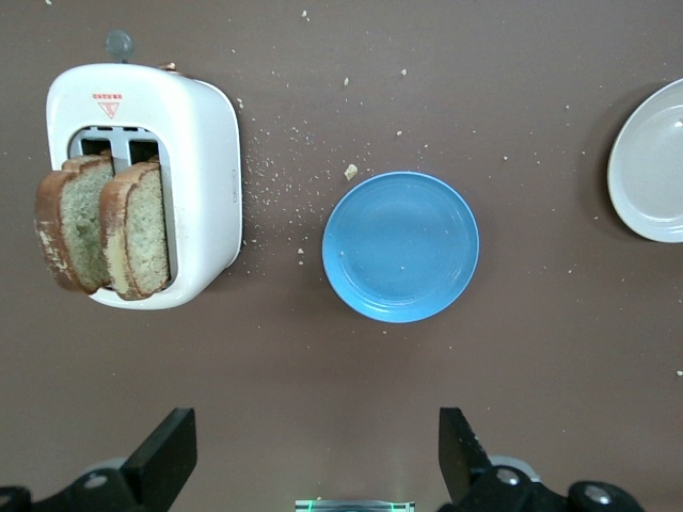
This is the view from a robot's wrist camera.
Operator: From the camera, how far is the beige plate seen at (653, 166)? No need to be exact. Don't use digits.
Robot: Twenty inches.
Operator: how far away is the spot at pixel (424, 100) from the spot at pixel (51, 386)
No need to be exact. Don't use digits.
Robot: Twenty-six inches.
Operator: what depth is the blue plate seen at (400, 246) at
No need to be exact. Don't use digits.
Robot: Twenty-one inches.
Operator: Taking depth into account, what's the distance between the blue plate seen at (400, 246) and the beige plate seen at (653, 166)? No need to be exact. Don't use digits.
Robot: Thirteen inches.
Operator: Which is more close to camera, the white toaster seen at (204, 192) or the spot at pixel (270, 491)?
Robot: The white toaster seen at (204, 192).
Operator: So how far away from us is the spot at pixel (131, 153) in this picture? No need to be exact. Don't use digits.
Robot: Fourteen inches.
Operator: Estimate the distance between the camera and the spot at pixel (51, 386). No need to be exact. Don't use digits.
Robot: Twenty-four inches.
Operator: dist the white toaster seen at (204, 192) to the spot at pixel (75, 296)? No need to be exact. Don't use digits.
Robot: Thirteen inches.
